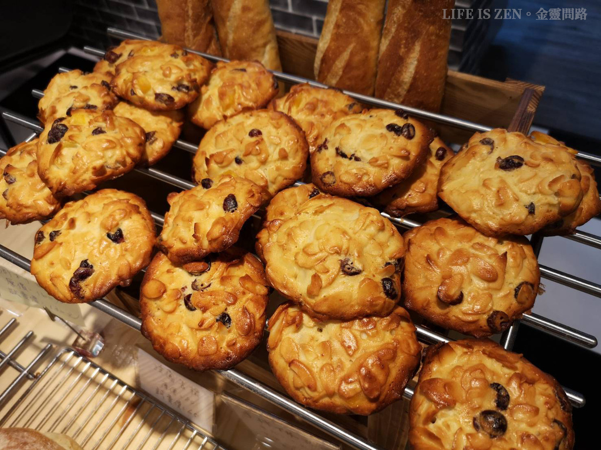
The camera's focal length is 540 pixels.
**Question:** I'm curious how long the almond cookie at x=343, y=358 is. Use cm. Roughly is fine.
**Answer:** 10 cm

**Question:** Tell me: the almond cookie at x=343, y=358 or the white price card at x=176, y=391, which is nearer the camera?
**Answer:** the almond cookie

